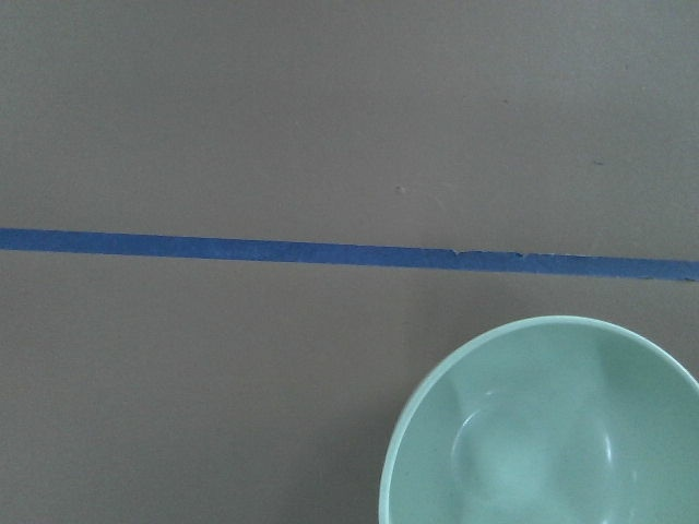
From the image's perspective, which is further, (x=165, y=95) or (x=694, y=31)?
(x=694, y=31)

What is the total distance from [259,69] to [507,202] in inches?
5.40

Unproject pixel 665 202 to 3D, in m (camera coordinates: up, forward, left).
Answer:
(0.031, 0.254, -0.159)

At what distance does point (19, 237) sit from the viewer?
0.23 metres

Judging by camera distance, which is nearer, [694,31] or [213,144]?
[213,144]

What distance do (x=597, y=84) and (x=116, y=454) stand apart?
0.956 ft

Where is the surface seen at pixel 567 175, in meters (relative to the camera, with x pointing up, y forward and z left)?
(0.045, 0.252, -0.108)

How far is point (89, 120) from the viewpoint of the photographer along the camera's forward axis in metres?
0.24

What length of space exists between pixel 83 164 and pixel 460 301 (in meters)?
0.19

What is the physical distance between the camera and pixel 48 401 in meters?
0.22

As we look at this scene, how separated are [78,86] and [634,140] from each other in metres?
0.27

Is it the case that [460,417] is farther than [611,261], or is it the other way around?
[611,261]

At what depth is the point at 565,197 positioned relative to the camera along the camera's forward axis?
0.25 m

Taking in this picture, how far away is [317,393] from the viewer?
233 millimetres

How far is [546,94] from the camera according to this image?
25.6 centimetres

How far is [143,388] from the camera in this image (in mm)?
228

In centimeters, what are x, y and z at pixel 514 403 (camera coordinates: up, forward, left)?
(-6.2, 22.6, -7.3)

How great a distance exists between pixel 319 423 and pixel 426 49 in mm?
189

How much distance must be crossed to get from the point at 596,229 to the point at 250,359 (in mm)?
179

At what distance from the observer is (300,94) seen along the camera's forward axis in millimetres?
247

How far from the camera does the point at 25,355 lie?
0.739 feet
